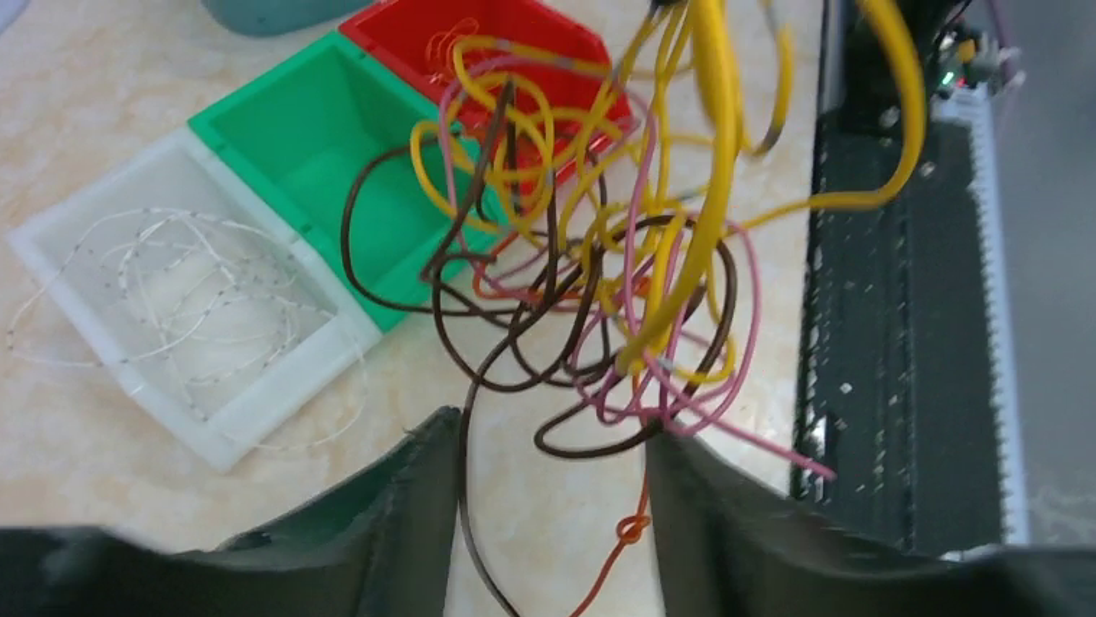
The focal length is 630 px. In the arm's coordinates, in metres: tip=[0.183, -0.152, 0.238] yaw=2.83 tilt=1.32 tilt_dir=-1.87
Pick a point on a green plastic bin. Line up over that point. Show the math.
Green plastic bin: at (302, 126)
Spot straight below the gripper: (579, 555)
Error right in the picture ≈ -0.194 m
Error up in the picture ≈ 0.292 m
Picture right, in the arm's axes = (cos(yaw), sin(yaw)) = (cos(2.83), sin(2.83)) = (-0.952, 0.307)
Picture up, in the arm's axes = (-sin(yaw), cos(yaw)) = (-0.307, -0.952)
Move = error right × picture right + error up × picture up = -0.194 × (-0.952, 0.307) + 0.292 × (-0.307, -0.952) = (0.095, -0.338) m
Target = tip + move = (0.183, -0.152) + (0.095, -0.338) = (0.278, -0.490) m
Length of the move = √(0.095² + (-0.338)²) = 0.351 m
Lined up before the move (within 0.02 m)? 0.351 ≥ 0.02, so no
